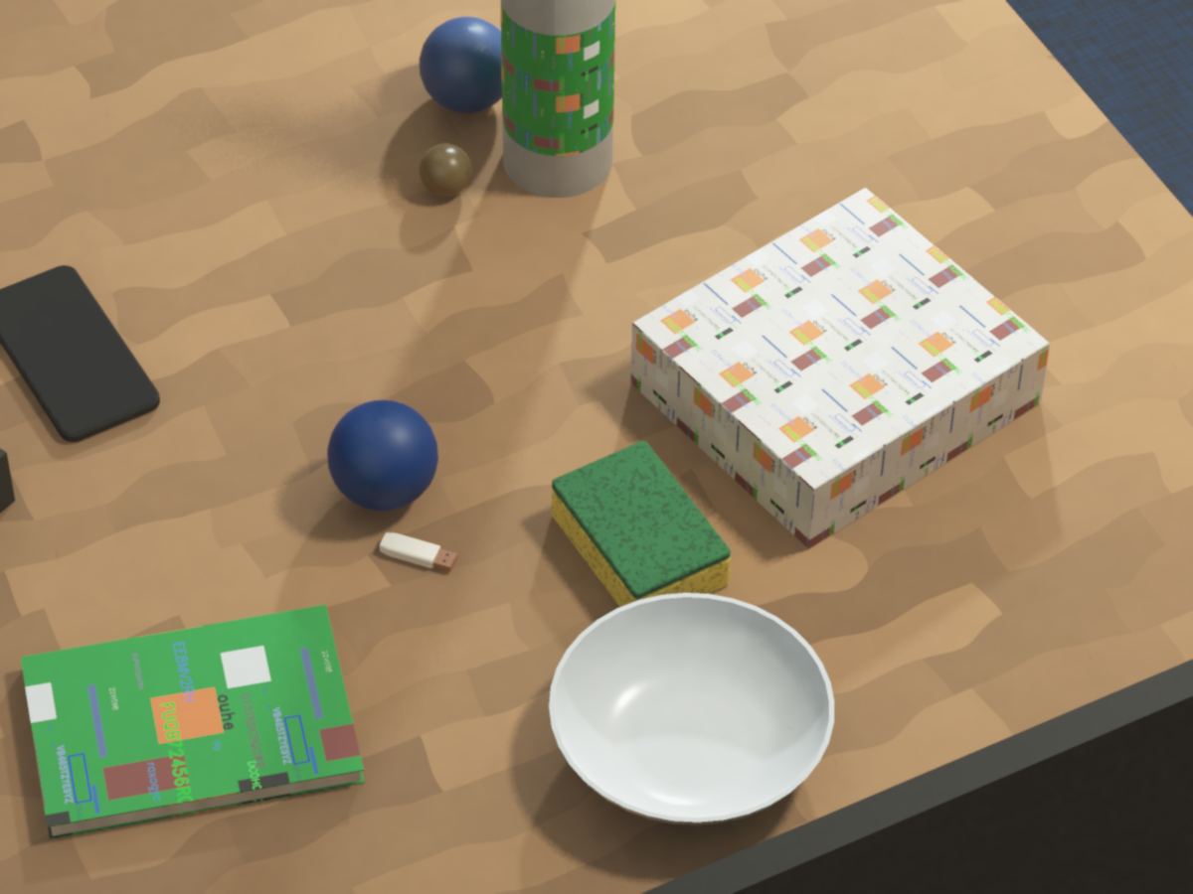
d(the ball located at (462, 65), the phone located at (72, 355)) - 1 foot
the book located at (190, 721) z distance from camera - 7 feet
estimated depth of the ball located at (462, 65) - 8 feet
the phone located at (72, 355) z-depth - 8 feet
